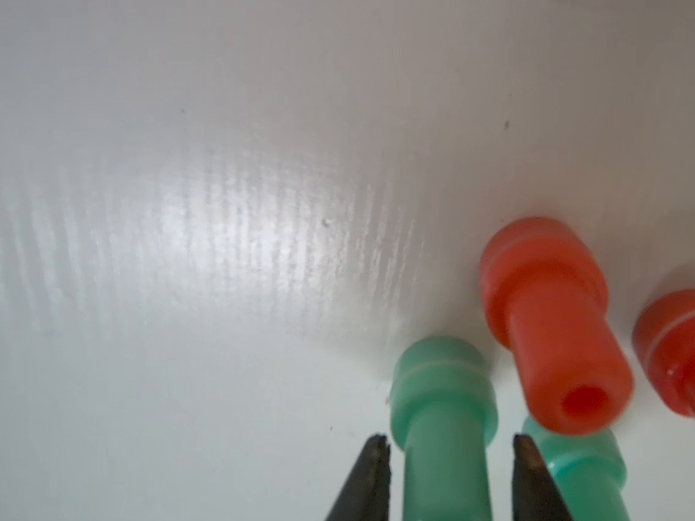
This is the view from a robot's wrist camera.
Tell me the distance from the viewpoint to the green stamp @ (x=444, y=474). The green stamp @ (x=444, y=474) sits about 8.3 centimeters away.
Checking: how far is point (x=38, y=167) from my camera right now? It's 9.8 centimeters away.
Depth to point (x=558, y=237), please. 8.0 centimeters or so.
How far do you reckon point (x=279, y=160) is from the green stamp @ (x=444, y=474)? Close to 6.8 centimeters.
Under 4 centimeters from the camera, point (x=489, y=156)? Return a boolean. false
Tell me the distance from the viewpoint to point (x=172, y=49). 8.3 centimeters from the camera.
